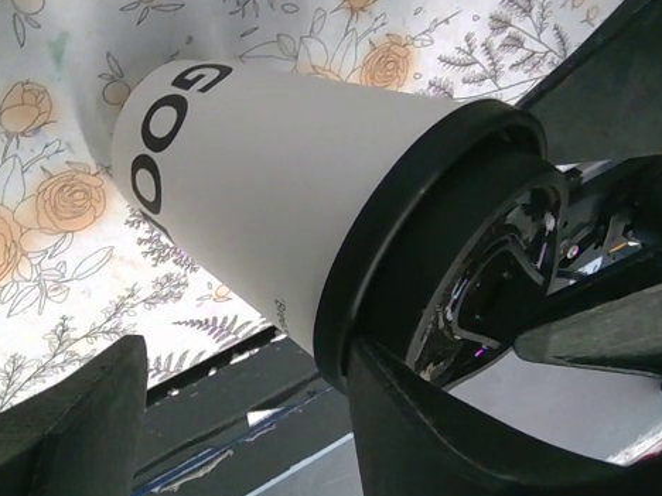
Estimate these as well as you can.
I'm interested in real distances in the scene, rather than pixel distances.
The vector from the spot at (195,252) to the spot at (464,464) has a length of 12.8 cm.
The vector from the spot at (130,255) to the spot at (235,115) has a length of 10.5 cm.
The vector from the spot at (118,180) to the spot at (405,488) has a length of 16.3 cm.
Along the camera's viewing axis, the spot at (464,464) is 7.2 cm out.
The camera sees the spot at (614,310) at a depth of 13.9 cm.
